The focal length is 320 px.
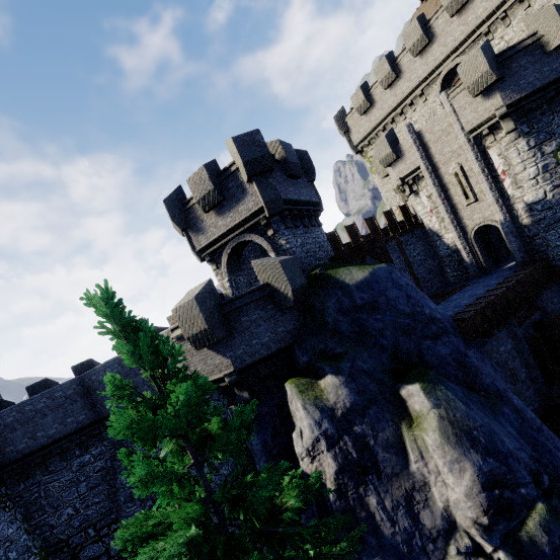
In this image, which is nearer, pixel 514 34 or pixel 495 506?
pixel 495 506

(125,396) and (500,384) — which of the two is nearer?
(125,396)

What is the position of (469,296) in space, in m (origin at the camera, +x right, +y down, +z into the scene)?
(10.31, 0.92, 17.60)

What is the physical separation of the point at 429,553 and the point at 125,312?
396 inches

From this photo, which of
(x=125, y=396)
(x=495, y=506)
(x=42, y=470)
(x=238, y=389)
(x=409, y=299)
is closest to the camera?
(x=125, y=396)

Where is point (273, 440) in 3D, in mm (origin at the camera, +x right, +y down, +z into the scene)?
(-225, 5886, 11567)

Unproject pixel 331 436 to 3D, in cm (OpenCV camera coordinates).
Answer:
(164, 501, 1004)

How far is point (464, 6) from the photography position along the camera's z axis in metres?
21.1

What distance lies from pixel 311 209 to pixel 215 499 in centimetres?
1449

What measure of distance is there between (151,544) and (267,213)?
39.8 feet

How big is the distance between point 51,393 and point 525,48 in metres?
30.4

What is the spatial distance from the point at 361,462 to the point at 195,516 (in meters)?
5.34

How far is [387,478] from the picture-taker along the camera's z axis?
30.7 feet

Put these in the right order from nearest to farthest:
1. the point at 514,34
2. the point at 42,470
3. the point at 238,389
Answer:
the point at 238,389 < the point at 42,470 < the point at 514,34

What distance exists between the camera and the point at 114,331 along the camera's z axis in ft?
23.0

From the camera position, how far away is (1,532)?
544 inches

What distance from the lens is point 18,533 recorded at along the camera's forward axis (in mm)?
14200

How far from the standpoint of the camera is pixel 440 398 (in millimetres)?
9876

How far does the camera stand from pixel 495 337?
48.2ft

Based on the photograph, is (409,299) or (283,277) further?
(409,299)

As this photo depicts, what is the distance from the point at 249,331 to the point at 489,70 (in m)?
17.9

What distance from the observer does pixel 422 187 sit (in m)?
23.2

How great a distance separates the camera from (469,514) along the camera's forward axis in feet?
27.7
